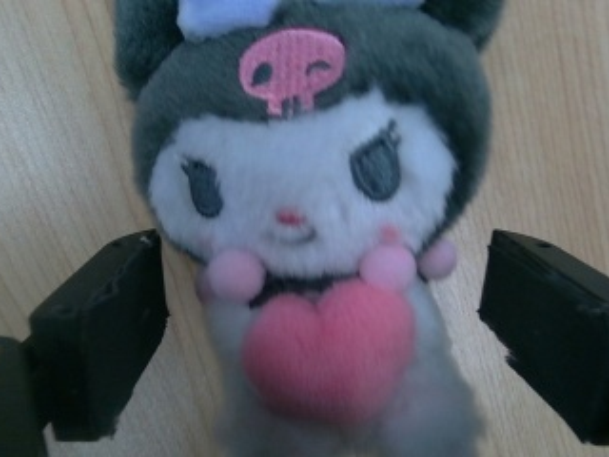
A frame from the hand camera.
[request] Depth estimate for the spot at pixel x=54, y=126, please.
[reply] 11.2 centimeters
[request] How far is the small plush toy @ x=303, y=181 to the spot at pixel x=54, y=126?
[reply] 8.3 centimeters
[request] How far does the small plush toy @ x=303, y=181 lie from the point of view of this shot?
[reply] 7.3 centimeters
